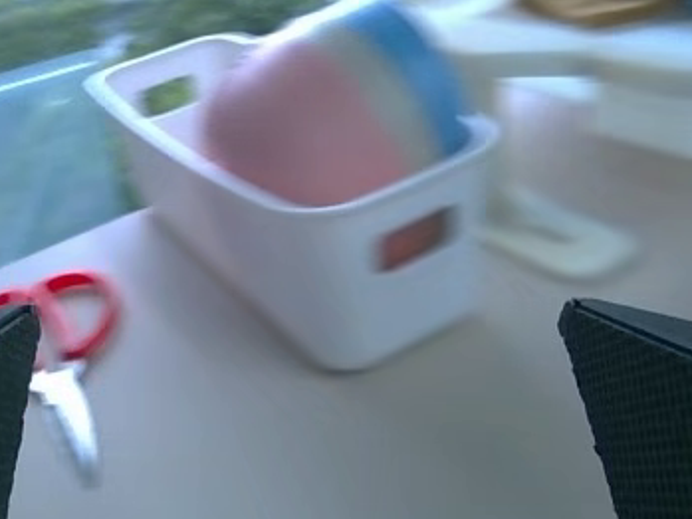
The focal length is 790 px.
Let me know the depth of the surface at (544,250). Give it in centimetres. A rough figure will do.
40 centimetres or so.
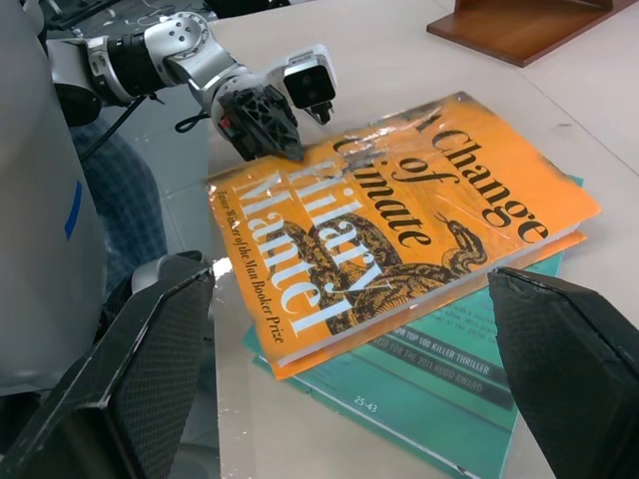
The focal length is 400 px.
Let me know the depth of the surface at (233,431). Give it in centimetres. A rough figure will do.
24 centimetres or so.
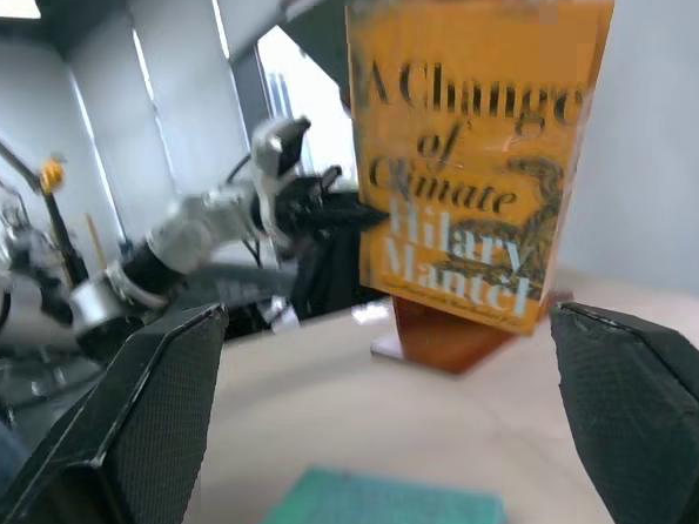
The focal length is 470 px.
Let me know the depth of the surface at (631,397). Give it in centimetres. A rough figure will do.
7 centimetres or so.
